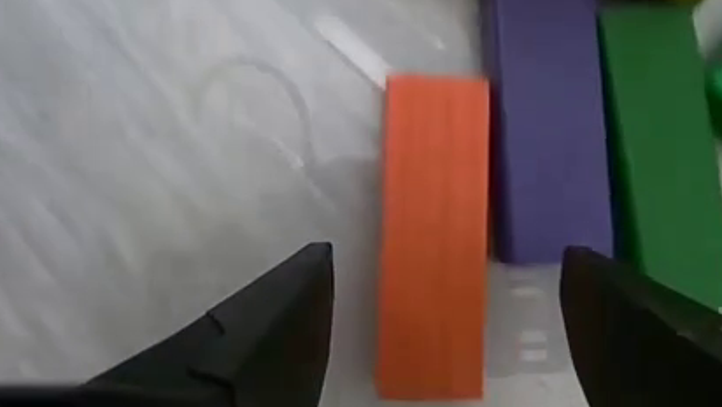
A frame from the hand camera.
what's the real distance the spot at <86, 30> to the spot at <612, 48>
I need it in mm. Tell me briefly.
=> approx 128 mm
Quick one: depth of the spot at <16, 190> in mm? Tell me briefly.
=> Estimated at 142 mm.
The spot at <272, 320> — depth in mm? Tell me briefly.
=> The camera is 74 mm from the spot at <272, 320>.
